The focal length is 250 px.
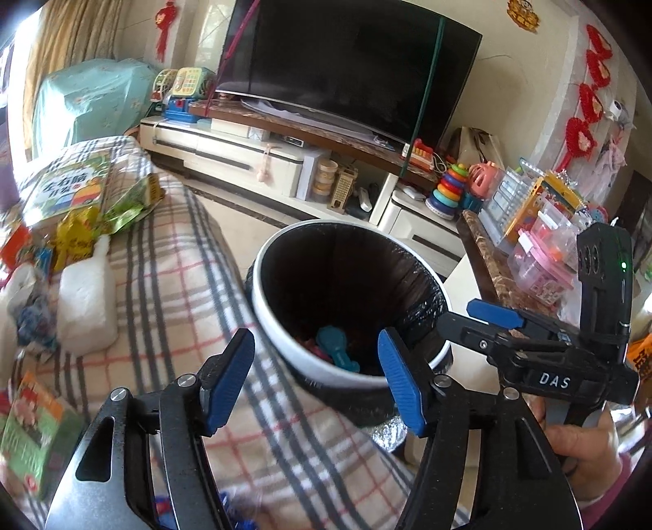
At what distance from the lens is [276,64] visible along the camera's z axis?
93.8 centimetres

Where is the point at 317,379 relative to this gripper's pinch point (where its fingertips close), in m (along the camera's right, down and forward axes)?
(0.003, 0.044, 0.035)

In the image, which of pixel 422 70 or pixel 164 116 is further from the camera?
pixel 164 116

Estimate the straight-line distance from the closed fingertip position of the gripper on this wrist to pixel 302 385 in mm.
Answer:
62

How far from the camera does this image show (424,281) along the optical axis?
0.278 meters

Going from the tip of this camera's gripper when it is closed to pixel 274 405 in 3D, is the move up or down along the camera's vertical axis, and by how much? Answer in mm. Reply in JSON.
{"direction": "down", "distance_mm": 57}

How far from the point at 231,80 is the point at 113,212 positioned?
1.295 m

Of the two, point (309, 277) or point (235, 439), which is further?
point (309, 277)

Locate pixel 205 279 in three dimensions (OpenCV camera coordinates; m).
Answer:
(-0.096, 0.010, 0.208)

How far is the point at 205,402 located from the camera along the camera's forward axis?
65 millimetres

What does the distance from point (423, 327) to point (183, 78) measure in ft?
5.448

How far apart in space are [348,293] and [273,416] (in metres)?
0.228

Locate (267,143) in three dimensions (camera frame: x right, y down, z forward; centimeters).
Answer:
(-21.9, -58.7, 106.6)

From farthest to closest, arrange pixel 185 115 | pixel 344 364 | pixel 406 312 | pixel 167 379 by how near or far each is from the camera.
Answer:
pixel 185 115
pixel 344 364
pixel 406 312
pixel 167 379

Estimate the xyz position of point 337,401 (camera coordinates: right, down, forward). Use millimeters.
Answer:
(17, 95, 161)

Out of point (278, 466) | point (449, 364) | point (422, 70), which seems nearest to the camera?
point (278, 466)

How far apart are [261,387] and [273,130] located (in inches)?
42.51

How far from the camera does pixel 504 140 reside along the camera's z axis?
2.968 ft

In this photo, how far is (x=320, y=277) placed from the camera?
1.088ft

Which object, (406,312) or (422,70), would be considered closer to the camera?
(406,312)

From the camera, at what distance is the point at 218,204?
1.165 meters

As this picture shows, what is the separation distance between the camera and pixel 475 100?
33.54 inches

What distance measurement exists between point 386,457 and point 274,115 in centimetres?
123.2

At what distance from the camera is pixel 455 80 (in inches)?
28.11

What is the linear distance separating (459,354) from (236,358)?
66.1 centimetres

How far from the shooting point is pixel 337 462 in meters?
0.131

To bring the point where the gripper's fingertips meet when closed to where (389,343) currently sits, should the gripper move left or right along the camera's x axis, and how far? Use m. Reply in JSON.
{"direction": "right", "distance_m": 0.032}
